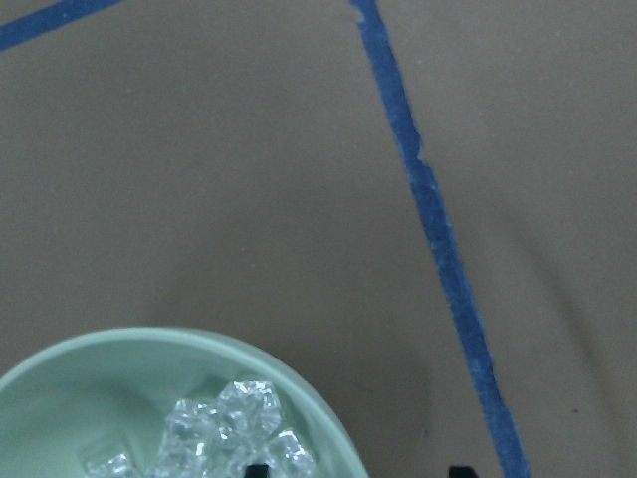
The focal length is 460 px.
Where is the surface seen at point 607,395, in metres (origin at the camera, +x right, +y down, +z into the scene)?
(0.107, 0.059, 0.170)

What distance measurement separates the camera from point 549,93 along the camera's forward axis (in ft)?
0.554

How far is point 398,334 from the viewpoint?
176mm

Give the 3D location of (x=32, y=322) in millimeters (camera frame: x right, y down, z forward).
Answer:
(-118, 35, 189)

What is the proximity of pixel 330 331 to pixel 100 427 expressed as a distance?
93mm

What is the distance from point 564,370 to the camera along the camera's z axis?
0.171 meters

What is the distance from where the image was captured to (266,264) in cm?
17.9

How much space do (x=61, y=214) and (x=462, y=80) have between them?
0.166 metres

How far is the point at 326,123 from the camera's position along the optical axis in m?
0.176

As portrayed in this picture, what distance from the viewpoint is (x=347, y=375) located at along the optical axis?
0.582ft

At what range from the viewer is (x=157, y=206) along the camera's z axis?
0.183 meters

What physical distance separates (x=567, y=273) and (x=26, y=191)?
0.704ft

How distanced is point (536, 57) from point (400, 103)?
0.171ft

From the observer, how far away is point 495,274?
17.2cm

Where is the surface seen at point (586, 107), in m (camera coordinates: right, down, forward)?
(0.098, -0.048, 0.168)

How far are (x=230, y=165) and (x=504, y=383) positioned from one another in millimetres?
133

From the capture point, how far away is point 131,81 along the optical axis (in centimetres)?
18.2

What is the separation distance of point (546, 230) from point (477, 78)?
6.2cm
